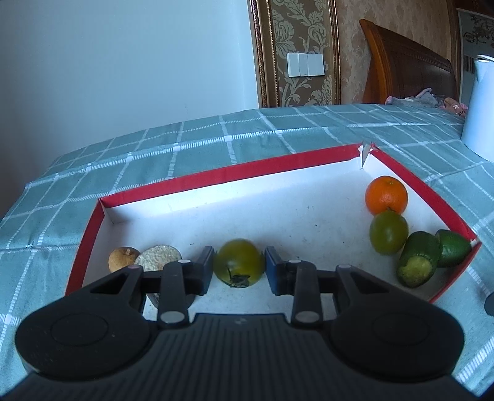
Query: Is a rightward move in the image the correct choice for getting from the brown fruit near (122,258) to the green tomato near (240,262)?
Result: yes
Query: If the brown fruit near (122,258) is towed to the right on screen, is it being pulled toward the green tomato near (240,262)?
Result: yes
